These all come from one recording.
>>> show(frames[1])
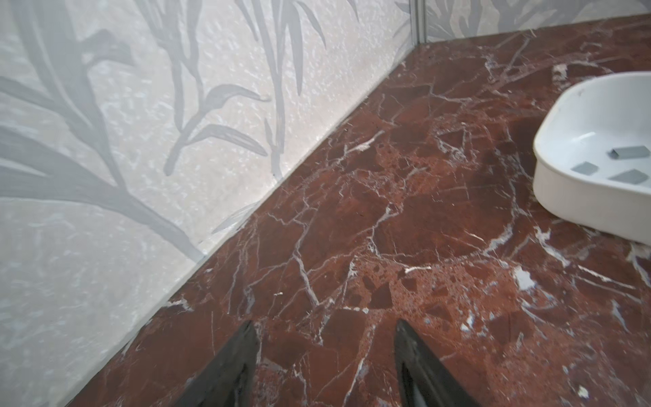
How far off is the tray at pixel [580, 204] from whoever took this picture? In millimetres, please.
201 mm

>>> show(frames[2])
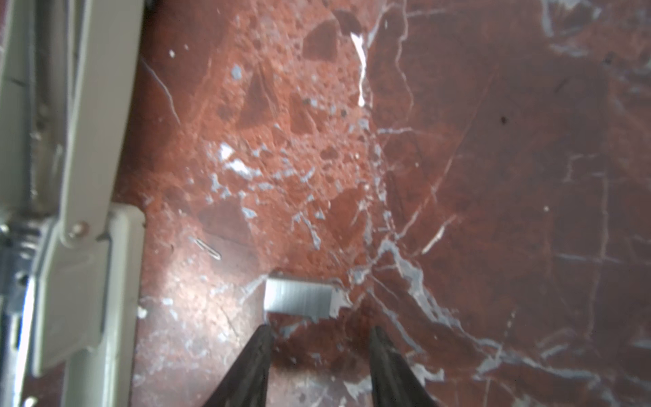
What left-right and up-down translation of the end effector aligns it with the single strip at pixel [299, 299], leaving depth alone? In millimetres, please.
7 mm left, 11 mm up

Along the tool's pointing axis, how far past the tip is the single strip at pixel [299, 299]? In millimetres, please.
8 mm

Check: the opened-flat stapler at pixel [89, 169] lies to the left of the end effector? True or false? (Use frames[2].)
true

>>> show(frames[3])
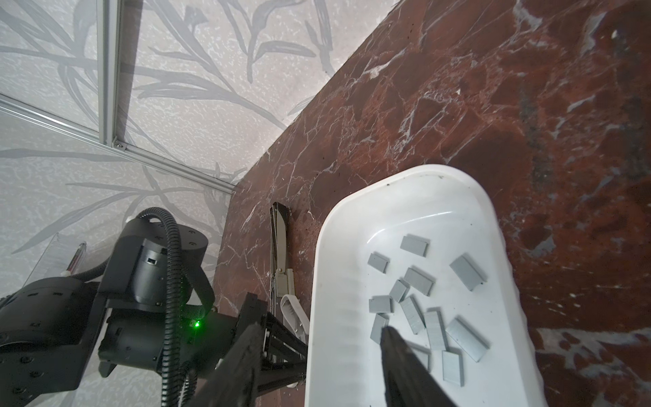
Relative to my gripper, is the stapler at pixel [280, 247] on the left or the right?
left

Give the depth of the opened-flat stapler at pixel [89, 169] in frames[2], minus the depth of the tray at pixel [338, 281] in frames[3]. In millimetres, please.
-176 mm

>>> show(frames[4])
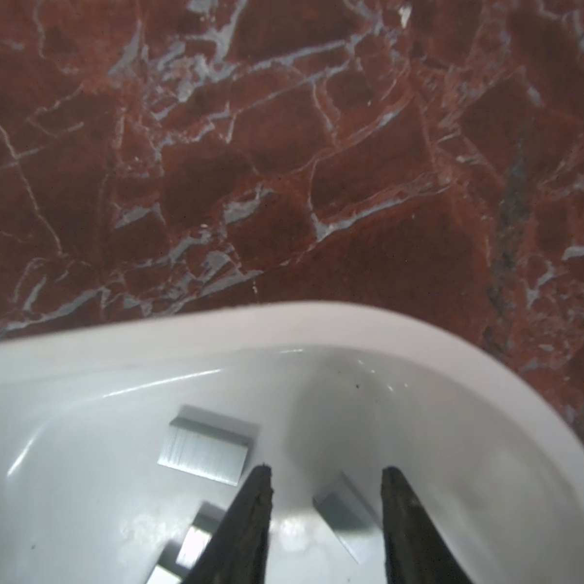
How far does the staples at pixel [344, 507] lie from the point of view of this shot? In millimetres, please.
109 mm

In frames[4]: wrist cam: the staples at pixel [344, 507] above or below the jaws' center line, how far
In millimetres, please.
21 mm down

